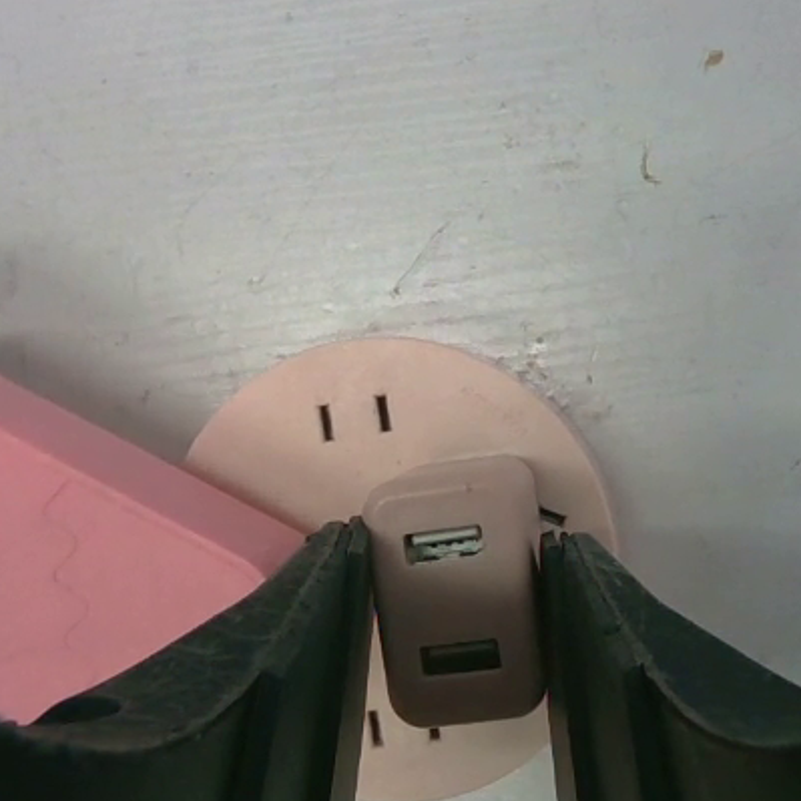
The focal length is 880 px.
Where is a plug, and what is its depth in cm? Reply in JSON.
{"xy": [452, 599], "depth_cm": 13.7}
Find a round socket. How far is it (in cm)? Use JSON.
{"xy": [452, 388], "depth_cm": 19.4}
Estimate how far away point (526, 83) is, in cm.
20.7
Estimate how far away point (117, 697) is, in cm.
7.6
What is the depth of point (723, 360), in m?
0.201
